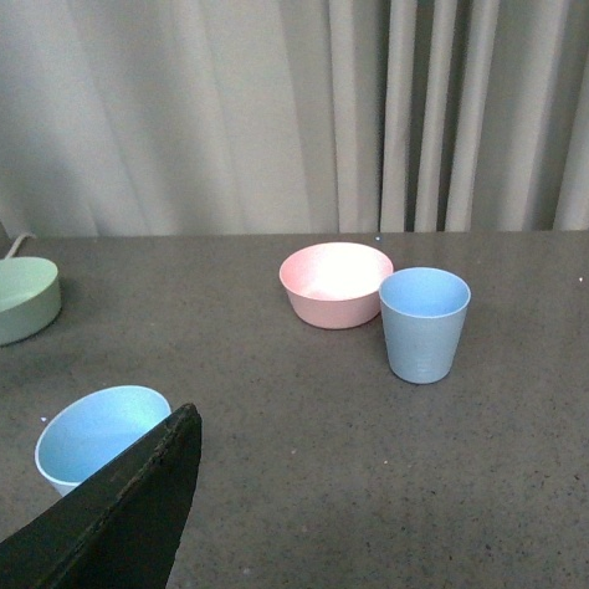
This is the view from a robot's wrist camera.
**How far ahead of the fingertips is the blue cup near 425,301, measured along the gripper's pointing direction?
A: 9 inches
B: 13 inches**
B

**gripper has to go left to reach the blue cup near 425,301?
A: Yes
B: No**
B

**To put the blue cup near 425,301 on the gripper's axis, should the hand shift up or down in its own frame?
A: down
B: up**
A

